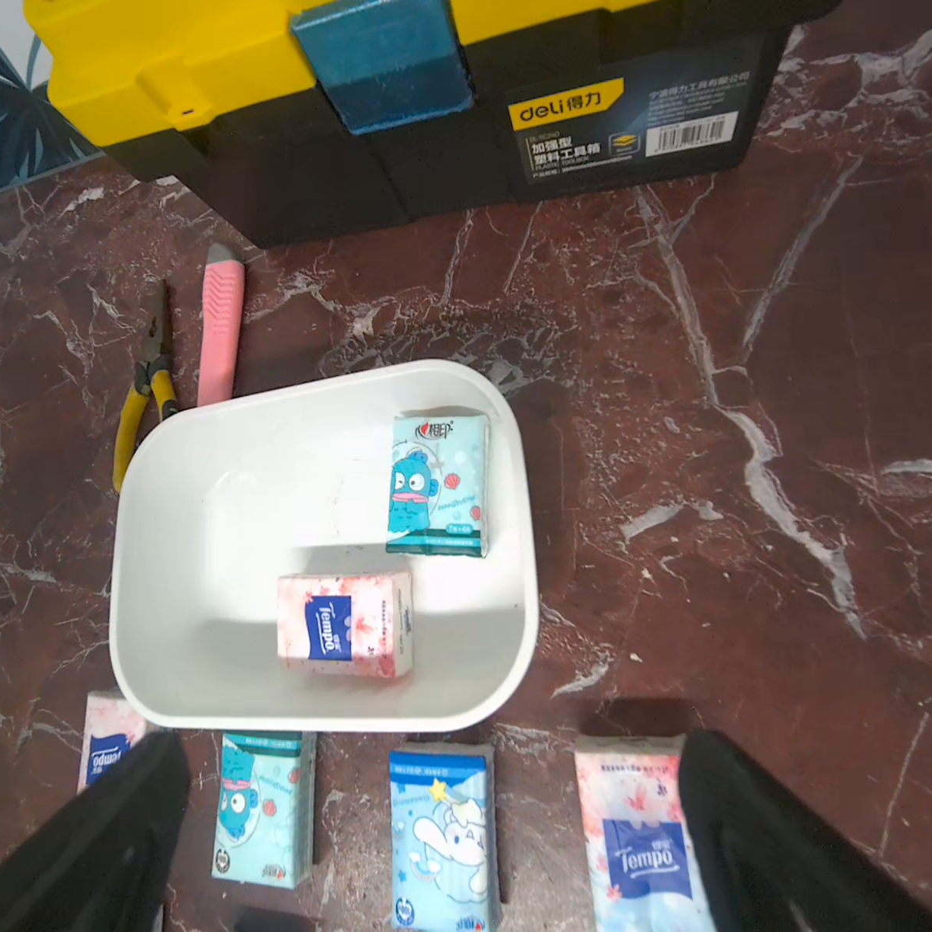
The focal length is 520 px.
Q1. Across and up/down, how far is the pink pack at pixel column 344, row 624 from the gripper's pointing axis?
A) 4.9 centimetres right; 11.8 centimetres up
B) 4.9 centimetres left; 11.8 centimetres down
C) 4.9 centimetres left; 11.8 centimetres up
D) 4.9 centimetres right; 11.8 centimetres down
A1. B

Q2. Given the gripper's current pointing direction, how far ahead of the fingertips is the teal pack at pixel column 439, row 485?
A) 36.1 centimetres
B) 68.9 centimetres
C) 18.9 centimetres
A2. C

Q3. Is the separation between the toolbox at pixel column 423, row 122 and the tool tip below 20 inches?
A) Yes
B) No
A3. A

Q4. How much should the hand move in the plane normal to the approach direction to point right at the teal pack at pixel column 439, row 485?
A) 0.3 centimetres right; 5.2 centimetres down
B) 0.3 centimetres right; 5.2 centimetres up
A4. A

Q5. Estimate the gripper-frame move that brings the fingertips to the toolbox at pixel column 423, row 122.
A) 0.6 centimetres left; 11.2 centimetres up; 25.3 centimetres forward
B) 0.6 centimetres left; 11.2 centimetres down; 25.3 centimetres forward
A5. A

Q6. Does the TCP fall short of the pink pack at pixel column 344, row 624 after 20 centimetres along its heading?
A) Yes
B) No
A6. B

